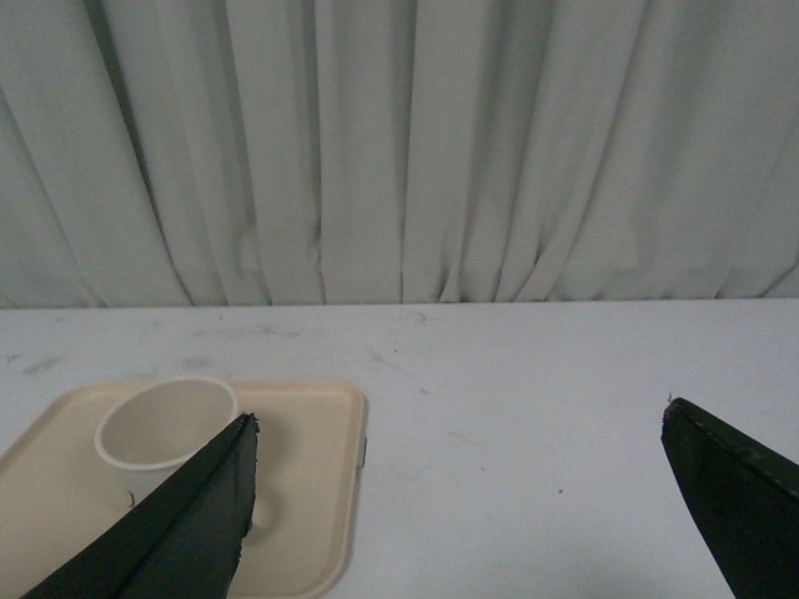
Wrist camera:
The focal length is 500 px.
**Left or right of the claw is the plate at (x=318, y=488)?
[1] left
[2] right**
1

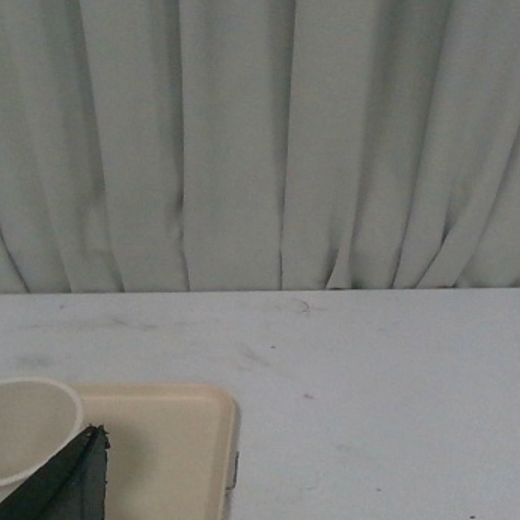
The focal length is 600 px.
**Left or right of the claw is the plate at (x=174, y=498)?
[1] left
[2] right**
1

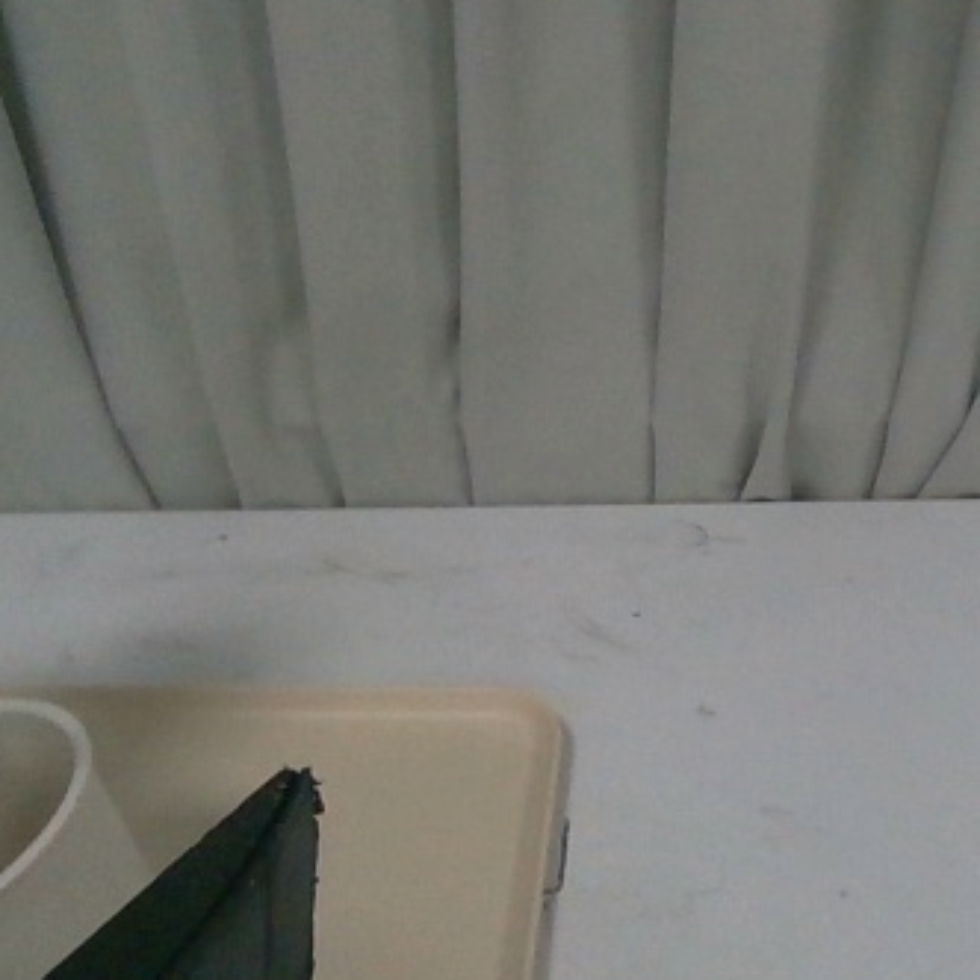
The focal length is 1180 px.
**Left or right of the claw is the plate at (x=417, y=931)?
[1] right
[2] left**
2

